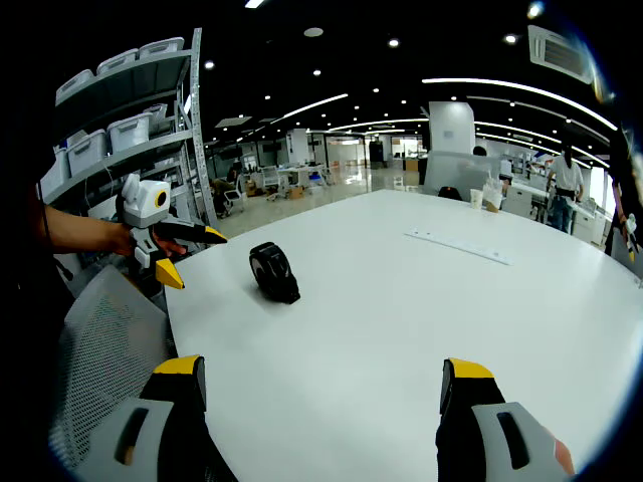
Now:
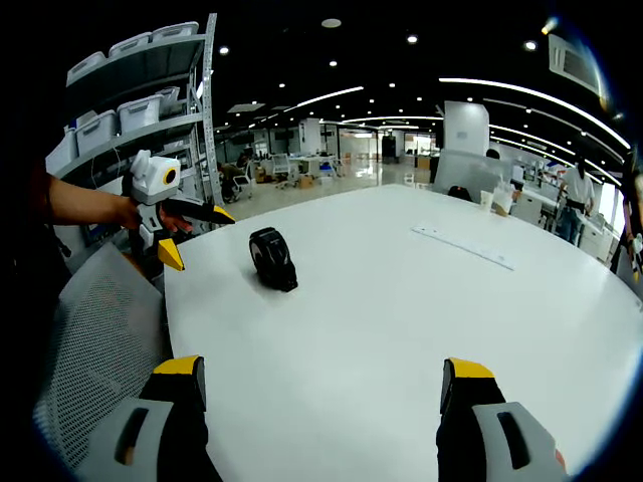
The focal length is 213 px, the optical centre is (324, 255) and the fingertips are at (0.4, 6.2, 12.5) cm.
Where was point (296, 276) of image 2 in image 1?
[298, 288]
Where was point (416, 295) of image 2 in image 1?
[415, 297]
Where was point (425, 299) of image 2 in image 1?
[424, 301]
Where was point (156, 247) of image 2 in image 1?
[153, 268]
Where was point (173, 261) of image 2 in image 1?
[172, 280]
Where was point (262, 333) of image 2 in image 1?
[266, 345]
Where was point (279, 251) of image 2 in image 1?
[281, 265]
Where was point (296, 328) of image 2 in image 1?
[301, 338]
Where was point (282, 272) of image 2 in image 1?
[284, 285]
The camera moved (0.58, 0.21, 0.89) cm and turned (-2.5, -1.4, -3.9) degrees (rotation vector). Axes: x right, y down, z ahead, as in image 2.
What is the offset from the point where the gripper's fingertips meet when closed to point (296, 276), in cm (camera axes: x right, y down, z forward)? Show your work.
Match in image 1: (298, 288)
Lens distortion: small
With the camera's turn undone = (298, 288) rotated by (2.5, 1.4, 3.9) degrees = (302, 277)
Disparity in x = 302 - 296 = 6 px, too small to triangulate
Depth ≈ 33.5 cm
Right of the camera = (x - centre x) · depth / focal length = (296 - 324) · 33.5 / 213 = -4.4 cm
Down from the camera = (y - centre y) · depth / focal length = (276 - 255) · 33.5 / 213 = 3.3 cm
Offset = (right, down, depth) - fingertips = (-4.4, 3.3, 33.5) - (0.4, 6.2, 12.5) = (-4.8, -2.9, 21.0) cm
Would closing now pinch that exact spot? no
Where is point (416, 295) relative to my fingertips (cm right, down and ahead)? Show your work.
Match in image 1: (415, 297)
Lens distortion: small
With the camera's turn undone = (415, 297) rotated by (2.5, 1.4, 3.9) degrees = (418, 294)
Disparity in x = 418 - 416 = 2 px, too small to triangulate
Depth ≈ 29.8 cm
Right of the camera ≈ 14.0 cm
Down from the camera ≈ 6.1 cm
Offset = (right, down, depth) - fingertips = (14.0, 6.1, 29.8) - (0.4, 6.2, 12.5) = (13.6, -0.1, 17.3) cm
Would closing now pinch that exact spot? no
